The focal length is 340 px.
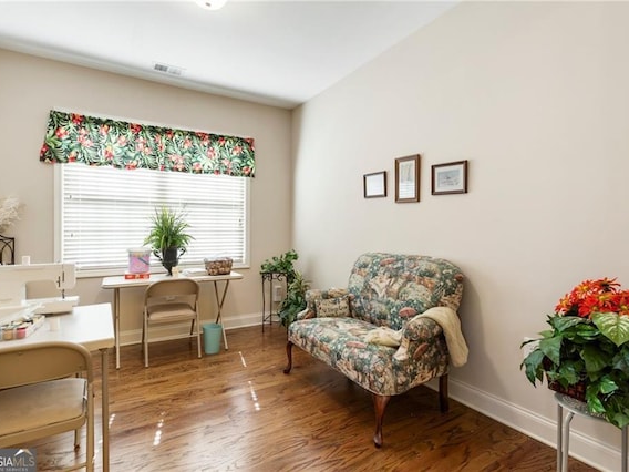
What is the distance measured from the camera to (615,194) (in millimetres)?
1661

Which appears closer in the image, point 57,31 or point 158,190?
point 57,31

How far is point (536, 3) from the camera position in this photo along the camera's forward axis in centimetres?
196

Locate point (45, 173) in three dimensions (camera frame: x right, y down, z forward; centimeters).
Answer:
(-247, -58, 319)

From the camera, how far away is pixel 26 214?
3120 mm

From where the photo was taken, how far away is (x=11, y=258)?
306 cm

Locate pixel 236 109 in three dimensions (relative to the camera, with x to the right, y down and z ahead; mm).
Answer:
(-928, -1510, 4090)

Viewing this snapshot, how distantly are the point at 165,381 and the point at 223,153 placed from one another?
8.12ft

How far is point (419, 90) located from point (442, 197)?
889 mm

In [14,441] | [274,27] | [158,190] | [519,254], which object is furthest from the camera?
[158,190]

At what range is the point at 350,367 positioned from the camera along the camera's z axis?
2.08 metres

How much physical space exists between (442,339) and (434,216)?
0.90 meters

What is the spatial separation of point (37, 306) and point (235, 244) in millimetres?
2446

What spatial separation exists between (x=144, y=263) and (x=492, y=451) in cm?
322

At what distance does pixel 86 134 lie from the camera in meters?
3.31

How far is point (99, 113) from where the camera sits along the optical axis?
3365 millimetres

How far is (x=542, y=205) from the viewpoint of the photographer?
6.36ft

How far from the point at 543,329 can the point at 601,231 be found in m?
0.62

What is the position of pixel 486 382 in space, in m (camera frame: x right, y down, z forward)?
(1.14, 0.97, 2.24)

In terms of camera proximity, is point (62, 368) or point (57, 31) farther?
point (57, 31)

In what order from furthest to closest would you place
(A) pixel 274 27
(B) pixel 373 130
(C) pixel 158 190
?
(C) pixel 158 190, (B) pixel 373 130, (A) pixel 274 27

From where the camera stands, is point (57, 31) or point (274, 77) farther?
point (274, 77)

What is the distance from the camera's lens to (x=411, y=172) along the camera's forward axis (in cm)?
274
